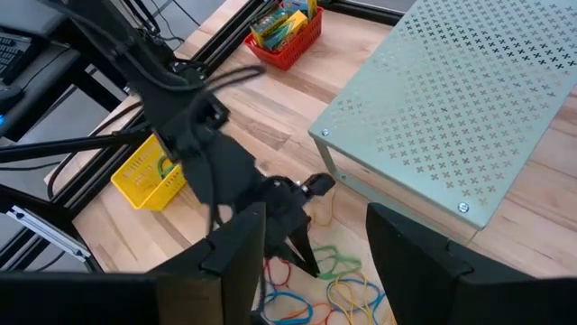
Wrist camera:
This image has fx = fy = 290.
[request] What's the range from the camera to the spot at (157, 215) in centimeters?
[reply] 55.0cm.
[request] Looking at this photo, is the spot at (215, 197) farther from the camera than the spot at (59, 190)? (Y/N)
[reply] N.
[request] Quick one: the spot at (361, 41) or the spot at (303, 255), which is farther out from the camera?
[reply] The spot at (361, 41).
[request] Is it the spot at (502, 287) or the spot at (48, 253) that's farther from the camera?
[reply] The spot at (48, 253).
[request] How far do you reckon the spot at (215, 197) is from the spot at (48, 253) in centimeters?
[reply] 55.6cm.
